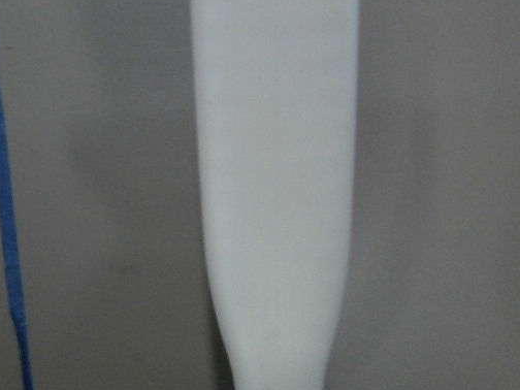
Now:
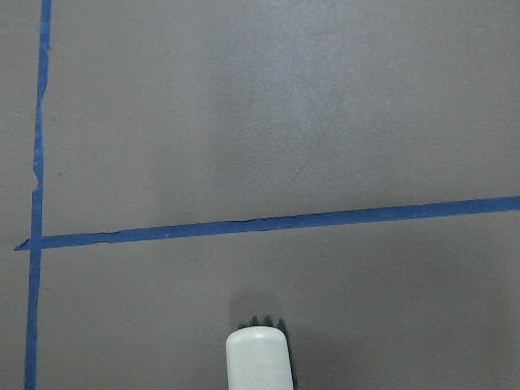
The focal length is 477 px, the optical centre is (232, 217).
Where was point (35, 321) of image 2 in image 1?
out of view
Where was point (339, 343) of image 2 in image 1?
[411, 113]
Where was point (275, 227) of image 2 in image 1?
out of view
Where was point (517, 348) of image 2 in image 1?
out of view
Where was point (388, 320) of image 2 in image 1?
[473, 83]
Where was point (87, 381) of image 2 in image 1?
[82, 170]
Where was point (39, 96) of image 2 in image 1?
out of view
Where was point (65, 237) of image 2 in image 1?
out of view
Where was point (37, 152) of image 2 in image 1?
out of view
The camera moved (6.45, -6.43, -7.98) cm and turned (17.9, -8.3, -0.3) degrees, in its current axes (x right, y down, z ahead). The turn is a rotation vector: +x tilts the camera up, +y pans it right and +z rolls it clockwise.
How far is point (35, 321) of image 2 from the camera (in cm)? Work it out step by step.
In image 1: out of view, so can't triangulate
Depth by eye ~ 38.3 cm
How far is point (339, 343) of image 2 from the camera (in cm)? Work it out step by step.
In image 1: (411, 113)
Lens distortion: small
Corrected for the turn = (411, 113) rotated by (-17.9, 8.3, 0.3) degrees = (491, 263)
Disparity in x = 491 - 339 = 152 px
Pixels from centre = 491 - 232 = 259 px
Depth = (focal length * move right - pixels from centre * move ahead) / disparity = (477 * 6.45 - 259 * (-7.98)) / 152 = (3076.65 - (-2066.82)) / 152 = 5143.47 / 152 = 33.8 cm
